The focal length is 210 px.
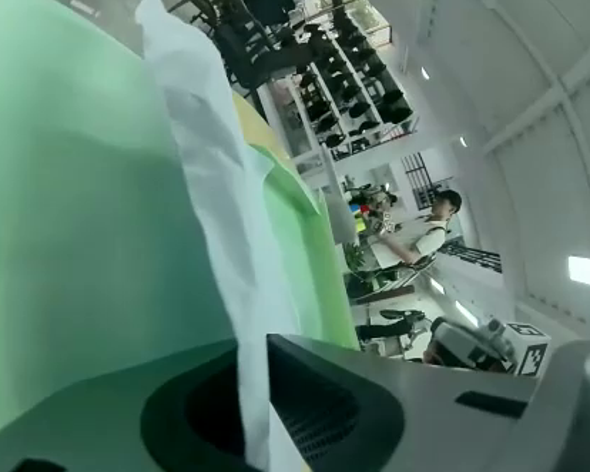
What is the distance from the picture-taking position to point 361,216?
68.23 inches

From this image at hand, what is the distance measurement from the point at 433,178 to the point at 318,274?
387.65 inches

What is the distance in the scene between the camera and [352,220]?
101.4 centimetres

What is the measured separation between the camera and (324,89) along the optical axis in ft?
8.086

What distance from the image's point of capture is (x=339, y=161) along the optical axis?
2920mm

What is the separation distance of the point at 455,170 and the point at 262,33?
30.099 ft

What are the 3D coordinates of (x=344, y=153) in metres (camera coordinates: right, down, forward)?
(0.735, -1.195, 3.044)

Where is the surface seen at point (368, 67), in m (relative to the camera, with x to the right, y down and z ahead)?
(1.032, -2.173, 2.385)

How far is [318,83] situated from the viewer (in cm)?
251.6

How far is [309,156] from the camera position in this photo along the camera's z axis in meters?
1.569

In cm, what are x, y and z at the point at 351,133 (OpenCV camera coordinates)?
(70.5, -123.1, 247.5)

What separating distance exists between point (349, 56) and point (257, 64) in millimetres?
1673

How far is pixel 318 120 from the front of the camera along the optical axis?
8.573 feet

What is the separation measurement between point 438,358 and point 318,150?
152.9 cm

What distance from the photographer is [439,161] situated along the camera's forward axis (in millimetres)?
7879

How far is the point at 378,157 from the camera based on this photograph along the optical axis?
2824 mm

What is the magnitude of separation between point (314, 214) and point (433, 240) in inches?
61.33
